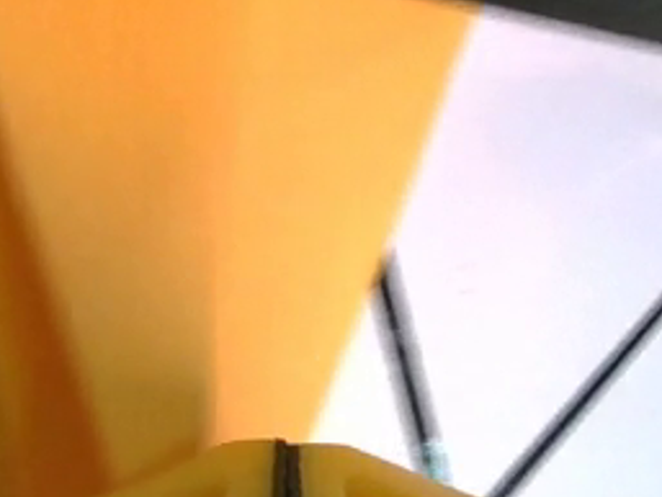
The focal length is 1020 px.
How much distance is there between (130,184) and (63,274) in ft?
0.034

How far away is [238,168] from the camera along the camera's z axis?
0.335 ft

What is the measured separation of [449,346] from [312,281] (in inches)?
1.17

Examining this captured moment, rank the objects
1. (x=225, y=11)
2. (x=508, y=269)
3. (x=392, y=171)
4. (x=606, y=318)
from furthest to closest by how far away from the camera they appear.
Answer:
1. (x=606, y=318)
2. (x=508, y=269)
3. (x=392, y=171)
4. (x=225, y=11)

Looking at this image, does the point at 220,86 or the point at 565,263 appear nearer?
the point at 220,86

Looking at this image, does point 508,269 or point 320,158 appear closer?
point 320,158

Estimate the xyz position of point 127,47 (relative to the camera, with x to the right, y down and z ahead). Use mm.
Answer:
(-18, -18, 90)

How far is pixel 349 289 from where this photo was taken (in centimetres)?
11.8

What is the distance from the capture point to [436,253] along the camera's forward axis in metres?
0.131

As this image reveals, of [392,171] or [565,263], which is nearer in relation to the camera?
[392,171]

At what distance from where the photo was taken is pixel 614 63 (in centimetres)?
15.6

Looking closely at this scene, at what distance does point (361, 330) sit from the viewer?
0.403ft

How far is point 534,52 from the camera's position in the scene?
0.140 metres

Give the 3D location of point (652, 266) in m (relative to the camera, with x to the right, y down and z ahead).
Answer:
(0.054, 0.003, 0.176)

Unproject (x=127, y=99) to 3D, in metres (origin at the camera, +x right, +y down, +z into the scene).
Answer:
(-0.018, -0.014, 0.091)

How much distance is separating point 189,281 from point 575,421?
0.085 m

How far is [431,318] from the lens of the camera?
0.434ft

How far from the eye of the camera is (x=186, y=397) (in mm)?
103

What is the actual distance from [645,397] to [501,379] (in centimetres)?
4.5

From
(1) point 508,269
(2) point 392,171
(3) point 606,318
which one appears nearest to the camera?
(2) point 392,171

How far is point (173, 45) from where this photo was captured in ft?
0.306
